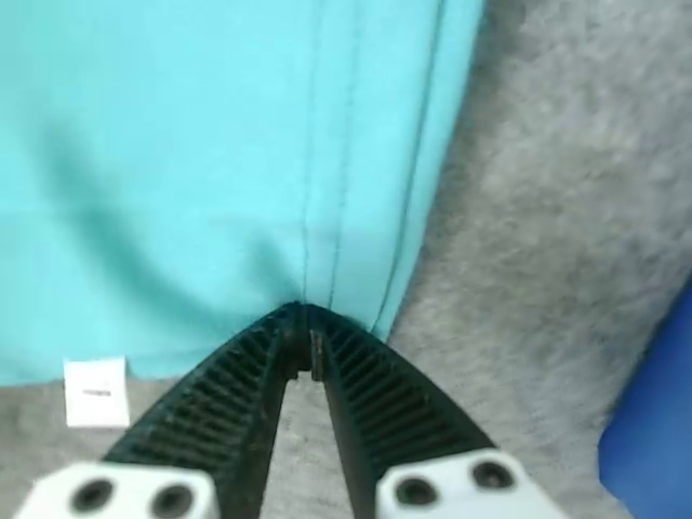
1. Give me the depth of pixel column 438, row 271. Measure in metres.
0.117 metres
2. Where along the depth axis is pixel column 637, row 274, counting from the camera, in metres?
0.115 metres
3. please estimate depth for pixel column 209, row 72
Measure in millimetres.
98 millimetres
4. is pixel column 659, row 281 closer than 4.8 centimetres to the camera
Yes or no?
no
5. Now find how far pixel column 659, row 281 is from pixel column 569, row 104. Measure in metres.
0.049 metres
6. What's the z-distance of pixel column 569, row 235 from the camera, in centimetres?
11.1 centimetres
